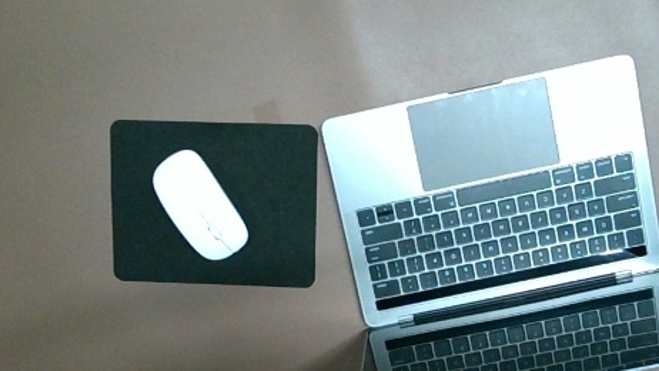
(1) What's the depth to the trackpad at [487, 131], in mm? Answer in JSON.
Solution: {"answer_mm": 530}
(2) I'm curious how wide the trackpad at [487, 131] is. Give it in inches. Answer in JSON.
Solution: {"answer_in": 3.2}
